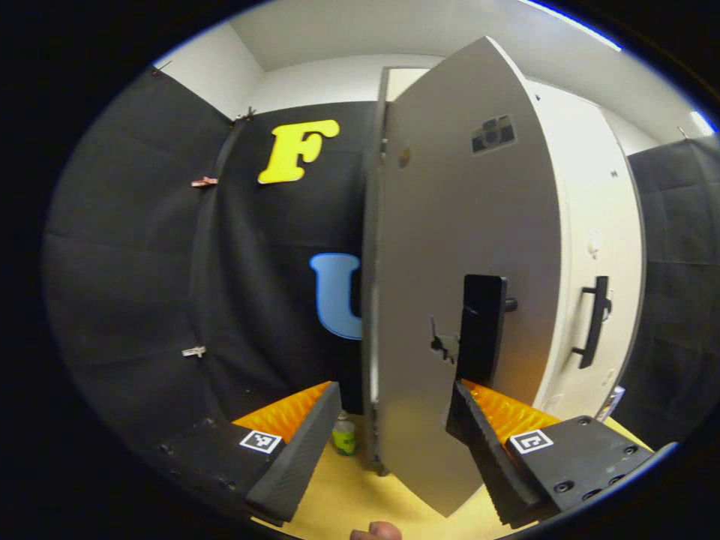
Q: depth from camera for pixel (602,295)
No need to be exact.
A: around 15cm
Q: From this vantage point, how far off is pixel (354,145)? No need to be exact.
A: around 78cm
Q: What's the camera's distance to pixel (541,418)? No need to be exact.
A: around 7cm
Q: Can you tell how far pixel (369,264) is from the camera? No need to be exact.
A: around 36cm
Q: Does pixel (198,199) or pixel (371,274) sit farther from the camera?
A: pixel (198,199)
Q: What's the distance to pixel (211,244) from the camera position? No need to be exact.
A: around 77cm
